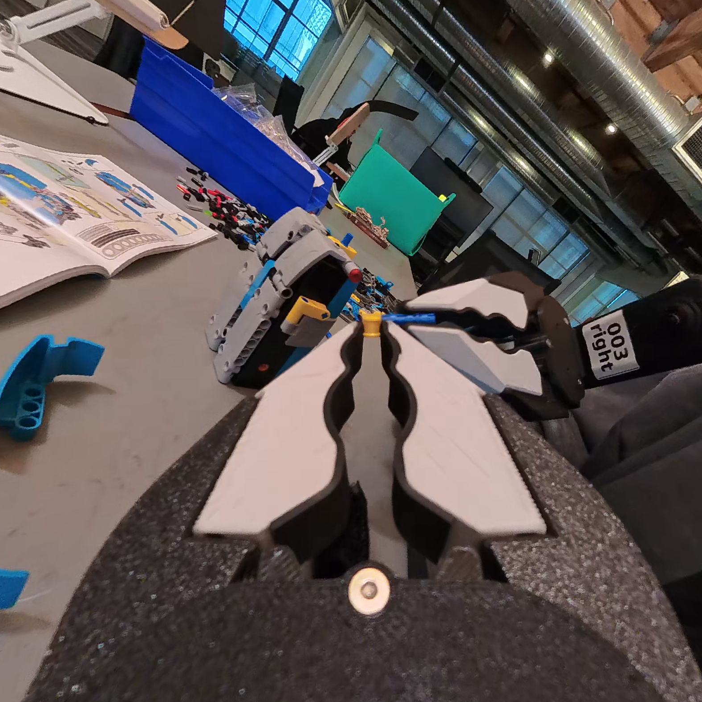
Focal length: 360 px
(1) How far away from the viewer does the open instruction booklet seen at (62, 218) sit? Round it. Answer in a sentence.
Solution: I'd say 10 inches.
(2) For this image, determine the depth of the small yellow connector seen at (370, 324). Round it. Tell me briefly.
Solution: Roughly 5 inches from the viewpoint.
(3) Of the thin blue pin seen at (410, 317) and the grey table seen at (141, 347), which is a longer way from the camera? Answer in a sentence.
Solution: My answer is the grey table.
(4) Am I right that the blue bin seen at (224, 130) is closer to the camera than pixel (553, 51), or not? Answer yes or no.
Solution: yes
